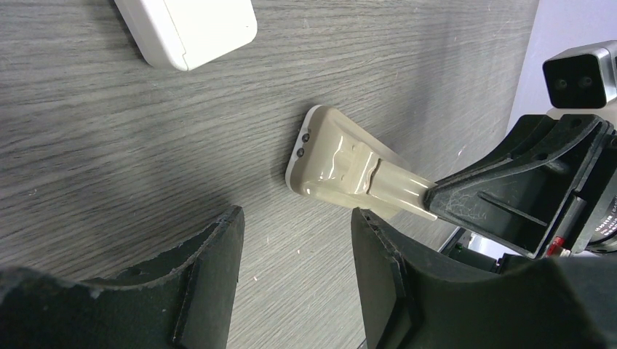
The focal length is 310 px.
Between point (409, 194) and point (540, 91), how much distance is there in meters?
0.566

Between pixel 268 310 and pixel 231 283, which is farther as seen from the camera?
pixel 268 310

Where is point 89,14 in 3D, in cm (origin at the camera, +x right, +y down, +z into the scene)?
(-6.3, -4.6, 9.0)

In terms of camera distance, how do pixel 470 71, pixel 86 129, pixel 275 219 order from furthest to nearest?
pixel 470 71 > pixel 275 219 > pixel 86 129

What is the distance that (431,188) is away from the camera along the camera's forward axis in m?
0.205

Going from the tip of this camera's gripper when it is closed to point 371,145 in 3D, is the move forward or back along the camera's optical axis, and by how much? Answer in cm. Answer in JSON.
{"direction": "forward", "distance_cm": 4.5}

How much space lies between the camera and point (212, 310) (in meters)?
0.093

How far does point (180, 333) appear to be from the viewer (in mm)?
68

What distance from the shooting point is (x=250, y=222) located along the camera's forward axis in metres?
0.160

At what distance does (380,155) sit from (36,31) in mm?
173

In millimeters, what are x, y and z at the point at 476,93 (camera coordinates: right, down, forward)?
(215, -104, 399)

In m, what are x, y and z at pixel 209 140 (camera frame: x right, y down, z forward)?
(-0.041, -0.014, 0.130)

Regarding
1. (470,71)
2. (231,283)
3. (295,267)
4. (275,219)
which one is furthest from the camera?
(470,71)

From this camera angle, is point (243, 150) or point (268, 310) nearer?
point (243, 150)

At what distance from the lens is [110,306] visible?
4.6cm

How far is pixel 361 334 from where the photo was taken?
32.2 cm

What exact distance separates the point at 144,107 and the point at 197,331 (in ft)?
0.246

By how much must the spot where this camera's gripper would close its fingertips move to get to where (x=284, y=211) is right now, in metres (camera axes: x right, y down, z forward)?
(-0.010, 0.002, 0.029)

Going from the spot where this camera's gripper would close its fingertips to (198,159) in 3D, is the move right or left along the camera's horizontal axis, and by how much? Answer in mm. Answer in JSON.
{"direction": "left", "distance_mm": 42}

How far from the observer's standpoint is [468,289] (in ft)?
0.158

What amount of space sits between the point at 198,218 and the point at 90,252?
0.133 ft

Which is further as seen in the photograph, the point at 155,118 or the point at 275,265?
the point at 275,265

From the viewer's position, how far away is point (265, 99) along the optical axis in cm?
14.6

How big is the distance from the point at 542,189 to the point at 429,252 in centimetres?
17.3

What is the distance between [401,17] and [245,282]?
0.199 metres

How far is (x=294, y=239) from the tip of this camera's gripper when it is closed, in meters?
0.048

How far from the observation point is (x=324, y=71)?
172 mm
